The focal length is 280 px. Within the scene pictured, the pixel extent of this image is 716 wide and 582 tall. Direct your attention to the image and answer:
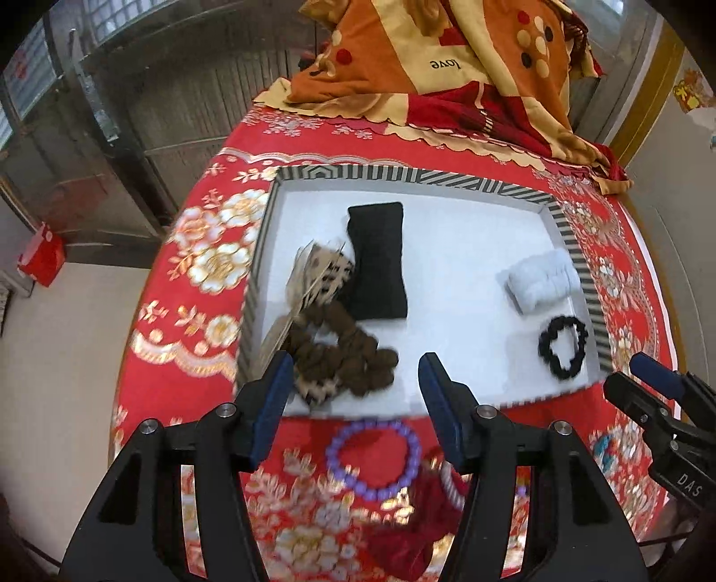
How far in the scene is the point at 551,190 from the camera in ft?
1.080

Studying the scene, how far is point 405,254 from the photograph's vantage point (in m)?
0.252

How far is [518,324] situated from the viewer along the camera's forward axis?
0.225 m

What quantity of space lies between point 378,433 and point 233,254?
207 mm

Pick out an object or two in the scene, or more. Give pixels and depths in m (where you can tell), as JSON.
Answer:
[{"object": "dark red cloth pouch", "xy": [412, 528]}, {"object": "black bead bracelet", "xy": [562, 347]}, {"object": "purple bead bracelet", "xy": [373, 459]}, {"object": "black cushion", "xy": [378, 259], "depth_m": 0.212}, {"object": "red box", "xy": [43, 255]}, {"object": "pale blue cushion", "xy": [542, 279], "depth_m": 0.212}]

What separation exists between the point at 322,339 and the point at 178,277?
0.517 feet

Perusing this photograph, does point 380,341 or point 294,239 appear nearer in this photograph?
point 380,341

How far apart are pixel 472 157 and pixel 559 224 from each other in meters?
0.159

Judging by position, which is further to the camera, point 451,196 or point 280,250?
point 451,196

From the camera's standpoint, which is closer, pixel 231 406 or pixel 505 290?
pixel 231 406

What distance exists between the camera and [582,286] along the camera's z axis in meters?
0.224

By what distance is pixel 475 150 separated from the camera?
0.345m

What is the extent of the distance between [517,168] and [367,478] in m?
0.445

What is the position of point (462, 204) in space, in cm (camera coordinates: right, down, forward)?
(12.2, -10.1, 28.5)

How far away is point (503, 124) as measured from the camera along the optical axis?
1.189 feet

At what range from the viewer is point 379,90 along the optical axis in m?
0.358

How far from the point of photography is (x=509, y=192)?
0.893 ft

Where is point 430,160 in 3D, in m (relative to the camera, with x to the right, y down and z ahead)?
(0.101, -0.176, 0.327)
